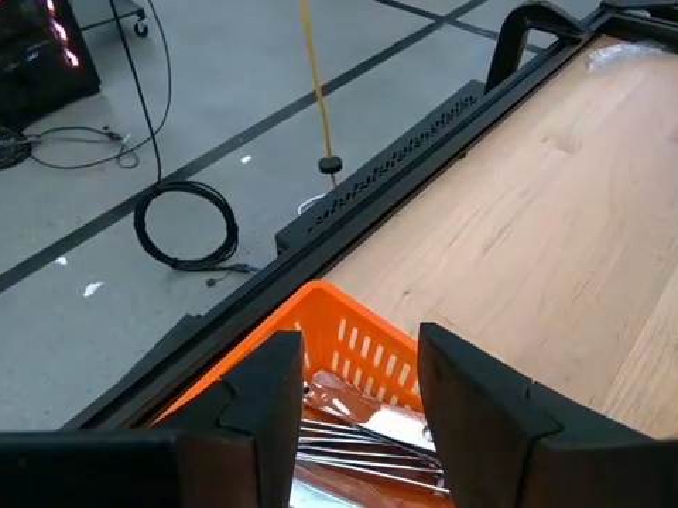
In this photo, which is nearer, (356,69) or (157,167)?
(157,167)

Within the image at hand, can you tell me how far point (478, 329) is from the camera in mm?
262

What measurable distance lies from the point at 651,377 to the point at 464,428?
0.717 ft

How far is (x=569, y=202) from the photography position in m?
0.33

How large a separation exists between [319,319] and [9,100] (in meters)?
2.19

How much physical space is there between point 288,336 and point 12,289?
1.58 meters

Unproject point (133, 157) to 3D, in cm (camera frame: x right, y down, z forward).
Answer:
(-79.3, -37.3, 172.6)

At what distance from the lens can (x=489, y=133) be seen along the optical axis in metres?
0.38

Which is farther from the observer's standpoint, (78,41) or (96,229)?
(78,41)

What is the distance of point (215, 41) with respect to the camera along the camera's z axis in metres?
2.33

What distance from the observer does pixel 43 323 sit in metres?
1.25

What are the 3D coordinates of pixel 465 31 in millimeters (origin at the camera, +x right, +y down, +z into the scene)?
(645, -1139, 2377)

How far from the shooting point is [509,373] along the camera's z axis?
79 mm

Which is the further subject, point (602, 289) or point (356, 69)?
point (356, 69)

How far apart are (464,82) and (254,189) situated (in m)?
1.09

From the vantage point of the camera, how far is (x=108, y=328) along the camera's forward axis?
4.090 feet

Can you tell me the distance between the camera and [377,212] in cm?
30.6

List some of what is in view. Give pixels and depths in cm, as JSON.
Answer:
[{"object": "orange tray", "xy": [346, 352], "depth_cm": 22.0}]
